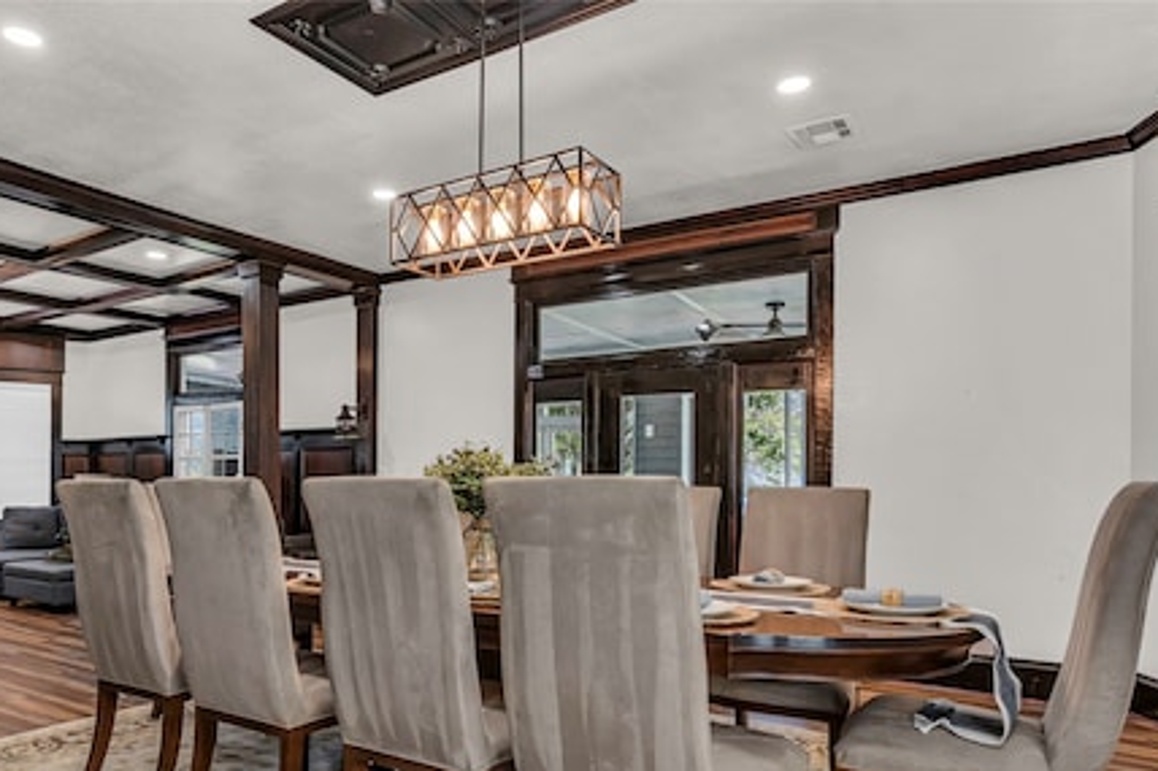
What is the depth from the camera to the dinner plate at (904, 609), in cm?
219.6
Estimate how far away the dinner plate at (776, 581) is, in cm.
272.7
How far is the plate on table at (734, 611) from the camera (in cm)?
206.1
